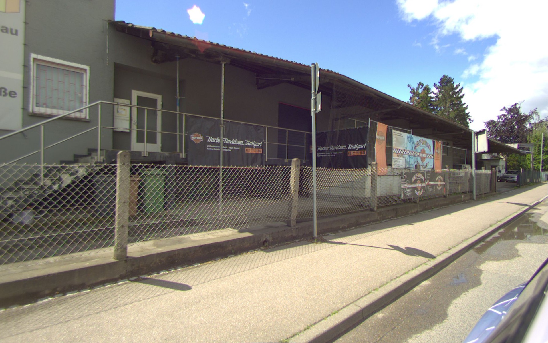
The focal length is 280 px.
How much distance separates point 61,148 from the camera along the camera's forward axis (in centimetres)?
725

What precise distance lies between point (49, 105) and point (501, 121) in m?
84.3

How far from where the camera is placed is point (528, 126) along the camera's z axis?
59.6m

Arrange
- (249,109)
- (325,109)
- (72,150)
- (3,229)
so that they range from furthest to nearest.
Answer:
(325,109), (249,109), (72,150), (3,229)

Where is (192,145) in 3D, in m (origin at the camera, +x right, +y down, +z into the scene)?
(-2.16, -0.62, 7.88)

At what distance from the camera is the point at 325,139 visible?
1058 centimetres

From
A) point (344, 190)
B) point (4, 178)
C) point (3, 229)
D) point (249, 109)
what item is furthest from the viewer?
point (249, 109)

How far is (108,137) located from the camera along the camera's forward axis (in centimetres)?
798

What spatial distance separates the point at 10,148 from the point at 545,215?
1609 centimetres

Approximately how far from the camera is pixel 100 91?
309 inches

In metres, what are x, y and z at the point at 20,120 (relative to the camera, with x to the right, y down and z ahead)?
(-5.95, -1.09, 6.74)

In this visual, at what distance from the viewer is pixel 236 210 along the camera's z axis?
7679mm

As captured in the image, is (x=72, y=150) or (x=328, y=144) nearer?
(x=72, y=150)

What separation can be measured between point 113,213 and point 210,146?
298 cm

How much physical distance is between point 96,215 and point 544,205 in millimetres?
18035

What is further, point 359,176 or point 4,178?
point 359,176

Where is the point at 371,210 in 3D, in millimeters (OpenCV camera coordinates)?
(2666, 1070, 7452)

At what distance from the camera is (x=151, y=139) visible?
10.8m

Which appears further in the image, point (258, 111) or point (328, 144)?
point (258, 111)

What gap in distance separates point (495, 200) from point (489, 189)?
11.5 feet

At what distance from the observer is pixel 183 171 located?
9.42 meters

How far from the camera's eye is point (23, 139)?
677 cm

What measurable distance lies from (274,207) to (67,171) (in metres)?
5.13
